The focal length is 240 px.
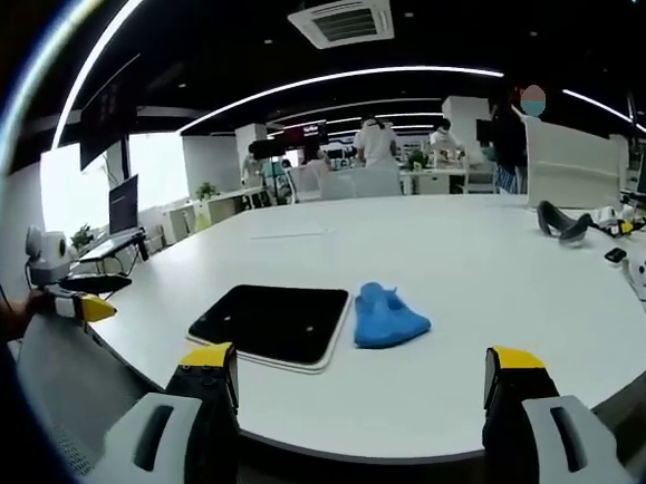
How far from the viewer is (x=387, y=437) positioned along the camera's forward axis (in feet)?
0.432

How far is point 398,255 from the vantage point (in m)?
0.462

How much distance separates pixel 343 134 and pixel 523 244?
19.281ft

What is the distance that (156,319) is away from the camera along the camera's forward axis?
349 millimetres

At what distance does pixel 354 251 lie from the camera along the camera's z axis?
52.8 cm

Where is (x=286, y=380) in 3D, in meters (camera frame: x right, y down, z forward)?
(-0.042, 0.144, 0.212)

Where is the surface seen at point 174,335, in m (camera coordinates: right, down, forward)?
(-0.246, 0.148, 0.303)

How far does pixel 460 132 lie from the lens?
15.384ft

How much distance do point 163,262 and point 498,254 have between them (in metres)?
0.983

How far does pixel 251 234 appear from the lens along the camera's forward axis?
854mm

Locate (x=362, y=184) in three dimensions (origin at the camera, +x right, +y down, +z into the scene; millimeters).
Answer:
(217, -325, 1280)

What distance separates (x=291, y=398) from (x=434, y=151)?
4157mm

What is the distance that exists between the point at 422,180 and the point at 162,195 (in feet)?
17.080

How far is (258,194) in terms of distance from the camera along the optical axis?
14.732 ft

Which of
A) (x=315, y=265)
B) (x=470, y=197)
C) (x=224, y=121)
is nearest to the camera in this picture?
(x=315, y=265)

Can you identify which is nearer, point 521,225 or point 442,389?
point 442,389

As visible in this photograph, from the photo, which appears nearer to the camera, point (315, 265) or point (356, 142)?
point (315, 265)

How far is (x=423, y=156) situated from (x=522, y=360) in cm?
369.1

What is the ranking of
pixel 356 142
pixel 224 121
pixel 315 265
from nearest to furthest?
pixel 315 265
pixel 356 142
pixel 224 121

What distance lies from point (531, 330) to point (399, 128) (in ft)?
20.597

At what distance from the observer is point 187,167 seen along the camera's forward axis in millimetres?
4982

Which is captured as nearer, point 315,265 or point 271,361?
point 271,361

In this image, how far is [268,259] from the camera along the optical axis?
0.571 meters
